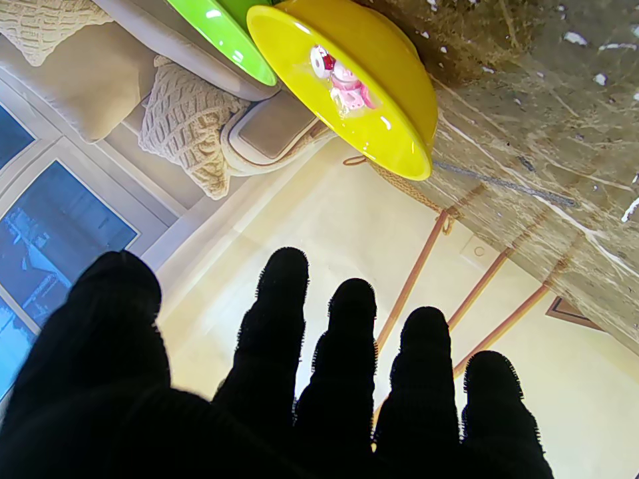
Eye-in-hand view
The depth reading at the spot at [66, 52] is 66cm.
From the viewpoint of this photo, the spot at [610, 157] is 18cm away.
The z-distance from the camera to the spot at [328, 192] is 60cm.
